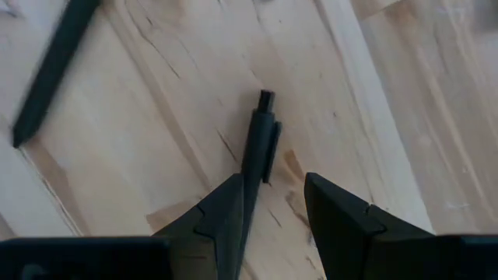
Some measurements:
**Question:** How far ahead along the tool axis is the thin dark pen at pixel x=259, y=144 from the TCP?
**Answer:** 0.8 cm

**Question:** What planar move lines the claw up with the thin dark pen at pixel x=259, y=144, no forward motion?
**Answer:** left: 0.8 cm / up: 1.5 cm

